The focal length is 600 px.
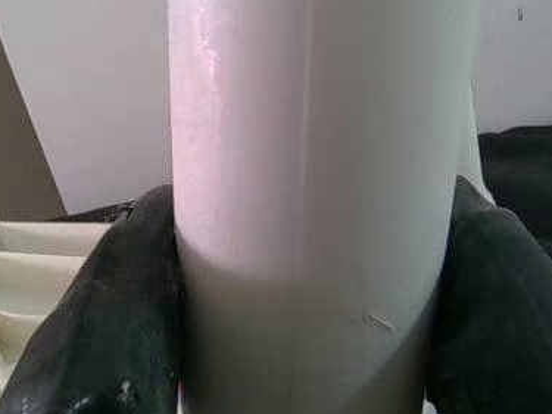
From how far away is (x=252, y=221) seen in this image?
0.065m

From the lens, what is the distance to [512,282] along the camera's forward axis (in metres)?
0.067

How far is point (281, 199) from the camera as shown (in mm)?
64

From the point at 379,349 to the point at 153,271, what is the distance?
28 millimetres

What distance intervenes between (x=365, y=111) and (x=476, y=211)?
25 mm

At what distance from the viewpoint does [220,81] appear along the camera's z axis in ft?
0.206

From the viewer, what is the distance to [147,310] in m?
0.066

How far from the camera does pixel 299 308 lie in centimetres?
6.7

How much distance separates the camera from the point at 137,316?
0.064 meters

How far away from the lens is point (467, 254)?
0.072 metres

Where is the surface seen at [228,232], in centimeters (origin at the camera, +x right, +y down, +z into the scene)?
(-0.5, 0.3, 6.7)

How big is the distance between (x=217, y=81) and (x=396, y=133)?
0.020m

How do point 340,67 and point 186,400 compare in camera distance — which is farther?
point 186,400

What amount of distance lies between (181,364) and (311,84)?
0.040 metres

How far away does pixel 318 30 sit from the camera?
0.058 metres

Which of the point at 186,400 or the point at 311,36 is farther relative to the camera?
the point at 186,400

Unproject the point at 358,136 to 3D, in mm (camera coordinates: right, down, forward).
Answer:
(8, -7, 61)

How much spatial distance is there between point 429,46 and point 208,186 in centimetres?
2.8

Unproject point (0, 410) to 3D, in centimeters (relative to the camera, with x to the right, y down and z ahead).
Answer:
(-2.8, 2.1, 6.1)
